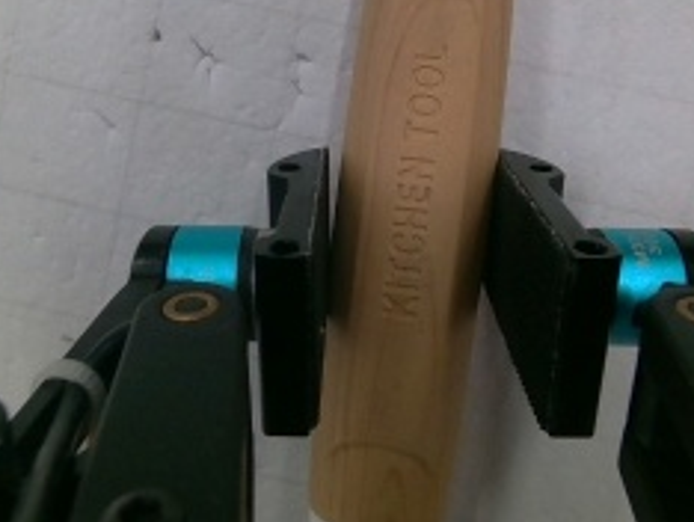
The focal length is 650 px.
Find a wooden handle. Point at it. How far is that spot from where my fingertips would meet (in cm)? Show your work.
Where the fingertips would meet: at (402, 215), depth: about 11.4 cm
Wooden handle: at (431, 57), depth: about 8.3 cm
Forward = object depth - fingertip depth = 8.3 - 11.4 = -3.1 cm
Right of the fingertips: about 0.1 cm
Down from the fingertips: about -2.2 cm
Straight-line distance = sqrt(forward^2 + right^2 + down^2) = sqrt((-3.1)^2 + 0.1^2 + (-2.2)^2) = 3.8 cm
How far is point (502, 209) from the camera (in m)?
0.084
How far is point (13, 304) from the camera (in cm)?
11.2
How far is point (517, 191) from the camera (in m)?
0.080
